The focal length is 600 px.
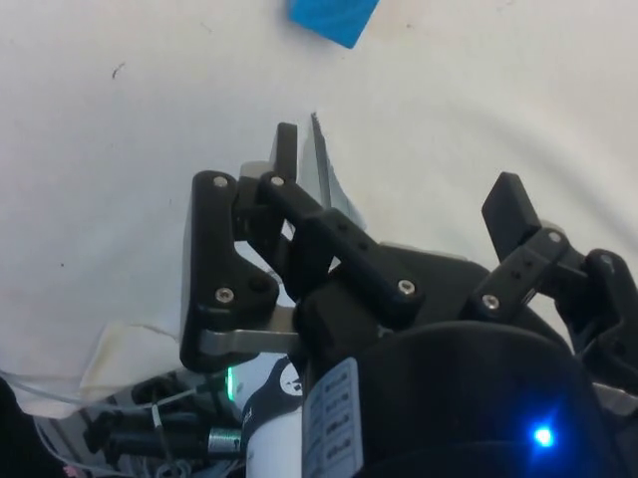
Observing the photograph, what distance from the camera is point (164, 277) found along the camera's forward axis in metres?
0.60

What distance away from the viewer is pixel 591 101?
19.98 inches

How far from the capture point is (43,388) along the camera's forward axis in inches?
27.40

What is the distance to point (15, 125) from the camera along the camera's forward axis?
492 mm

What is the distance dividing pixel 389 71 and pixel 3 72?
295 mm

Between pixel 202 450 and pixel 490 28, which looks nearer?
pixel 490 28

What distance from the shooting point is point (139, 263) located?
1.939 feet

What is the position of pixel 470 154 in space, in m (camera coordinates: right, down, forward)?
(0.131, -0.083, 0.533)

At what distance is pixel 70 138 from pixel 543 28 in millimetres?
386

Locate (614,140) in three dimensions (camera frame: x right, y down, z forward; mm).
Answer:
(256, -95, 533)

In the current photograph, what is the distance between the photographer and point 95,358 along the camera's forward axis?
0.66m

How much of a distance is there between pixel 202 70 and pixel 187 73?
0.47 inches

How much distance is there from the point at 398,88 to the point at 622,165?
224mm

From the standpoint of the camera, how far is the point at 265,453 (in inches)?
19.33

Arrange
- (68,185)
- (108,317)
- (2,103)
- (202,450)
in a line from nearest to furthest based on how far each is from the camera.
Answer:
1. (2,103)
2. (68,185)
3. (108,317)
4. (202,450)

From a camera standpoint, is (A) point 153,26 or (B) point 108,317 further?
(B) point 108,317

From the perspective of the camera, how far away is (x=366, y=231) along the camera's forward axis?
0.58 meters
